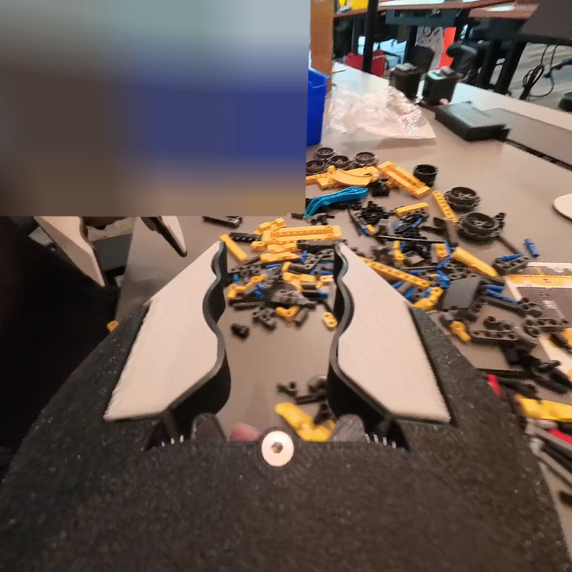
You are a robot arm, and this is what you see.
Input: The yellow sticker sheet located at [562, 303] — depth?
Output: 233 mm
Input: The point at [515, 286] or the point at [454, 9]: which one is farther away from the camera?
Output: The point at [454, 9]
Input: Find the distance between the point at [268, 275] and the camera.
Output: 284 mm
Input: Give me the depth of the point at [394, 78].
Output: 619 mm
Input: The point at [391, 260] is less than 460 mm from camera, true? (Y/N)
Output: Y
